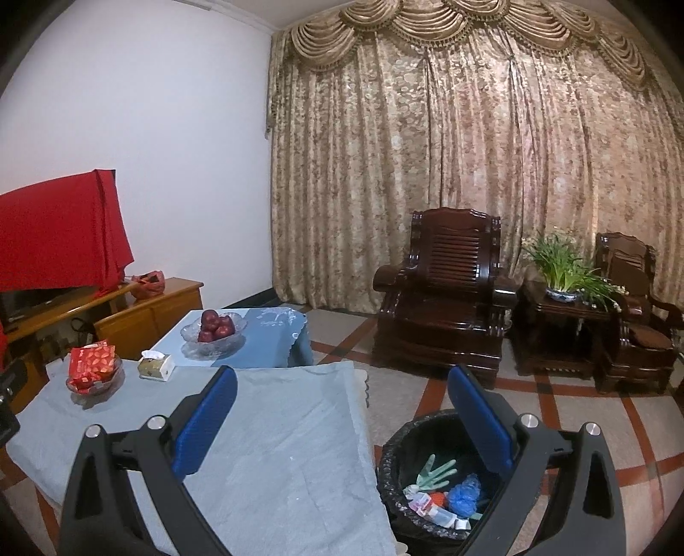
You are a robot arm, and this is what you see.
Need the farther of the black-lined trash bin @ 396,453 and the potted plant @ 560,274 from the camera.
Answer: The potted plant is deeper.
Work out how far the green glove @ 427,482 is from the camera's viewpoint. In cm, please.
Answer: 52 cm.
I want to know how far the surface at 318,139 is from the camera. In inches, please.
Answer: The depth is 90 in.
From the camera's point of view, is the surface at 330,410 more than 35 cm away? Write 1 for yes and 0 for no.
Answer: 1
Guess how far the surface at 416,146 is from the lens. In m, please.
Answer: 1.88 m.
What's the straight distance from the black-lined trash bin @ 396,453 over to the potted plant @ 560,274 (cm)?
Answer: Close to 155 cm.
